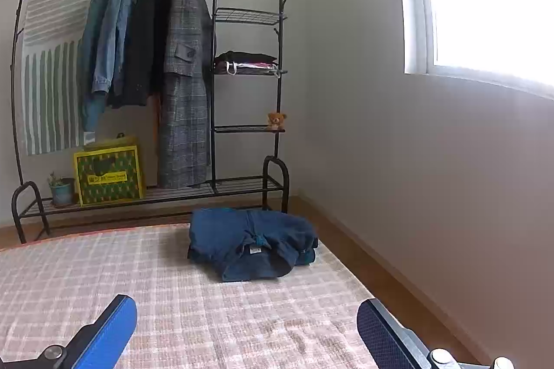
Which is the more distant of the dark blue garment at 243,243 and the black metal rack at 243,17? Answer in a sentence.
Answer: Between the dark blue garment at 243,243 and the black metal rack at 243,17, the greater distance from the camera belongs to the black metal rack.
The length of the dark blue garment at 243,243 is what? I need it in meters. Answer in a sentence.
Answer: In the real world, the longest dimension of the dark blue garment at 243,243 is about 0.290 metres.
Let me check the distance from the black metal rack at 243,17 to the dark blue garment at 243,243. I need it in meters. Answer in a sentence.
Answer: Going straight from the black metal rack at 243,17 to the dark blue garment at 243,243 covers 1.251 metres.
